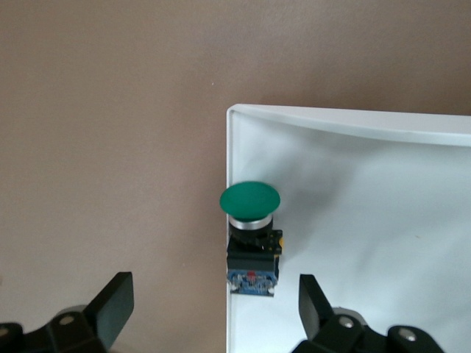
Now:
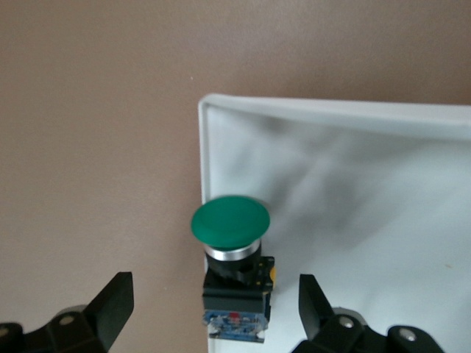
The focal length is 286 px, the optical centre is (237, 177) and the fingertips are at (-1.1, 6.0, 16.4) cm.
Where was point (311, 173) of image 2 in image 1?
[315, 164]
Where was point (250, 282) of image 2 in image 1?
[264, 247]
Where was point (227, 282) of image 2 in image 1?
[247, 247]
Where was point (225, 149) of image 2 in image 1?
[246, 145]
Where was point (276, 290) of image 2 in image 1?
[283, 259]
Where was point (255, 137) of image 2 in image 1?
[270, 136]
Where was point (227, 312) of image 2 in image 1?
[245, 272]
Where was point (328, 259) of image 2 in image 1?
[325, 231]
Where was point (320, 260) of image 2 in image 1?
[319, 232]
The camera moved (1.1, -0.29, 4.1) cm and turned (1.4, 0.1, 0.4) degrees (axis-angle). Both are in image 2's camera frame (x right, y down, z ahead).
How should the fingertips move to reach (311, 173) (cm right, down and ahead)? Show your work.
Same point in image 1: (315, 164)
Lens distortion: small
With the camera's turn undone = (315, 164) rotated by (-1.4, -0.1, -0.4) degrees = (314, 170)
Shift in x = 314 − 311 = 3 px, too small to triangulate
Depth ≈ 14.9 cm
Right of the camera = (x − centre x) × depth ÷ focal length = (311 − 237) × 14.9 ÷ 286 = 3.9 cm
Down from the camera = (y − centre y) × depth ÷ focal length = (173 − 177) × 14.9 ÷ 286 = -0.2 cm
From the fingertips = (right, down, depth) − fingertips = (3.9, -0.2, 14.9) − (-1.1, 6.0, 16.4) = (5.0, -6.2, -1.5) cm
Would closing now pinch that exact spot? no
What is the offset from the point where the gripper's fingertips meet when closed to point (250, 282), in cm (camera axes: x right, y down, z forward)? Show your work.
Same point in image 1: (264, 247)
Lens distortion: small
With the camera's turn undone = (264, 247) rotated by (-1.4, -0.1, -0.4) degrees = (264, 254)
Shift in y = 254 − 282 = -28 px
Pixels from centre = 254 − 177 = 77 px
Depth = (focal length × move down − pixels from centre × move ahead) ÷ shift = (286 × (-0.29) − 77 × 4.1) ÷ (-28) = (-82.94 − 315.7) ÷ (-28) = -398.64 ÷ (-28) = 14.2 cm
Right of the camera = (x − centre x) × depth ÷ focal length = (250 − 237) × 14.2 ÷ 286 = 0.6 cm
Down from the camera = (y − centre y) × depth ÷ focal length = (282 − 177) × 14.2 ÷ 286 = 5.2 cm
From the fingertips = (right, down, depth) − fingertips = (0.6, 5.2, 14.2) − (-1.1, 6.0, 16.4) = (1.7, -0.8, -2.2) cm
Would closing now pinch that exact spot? yes
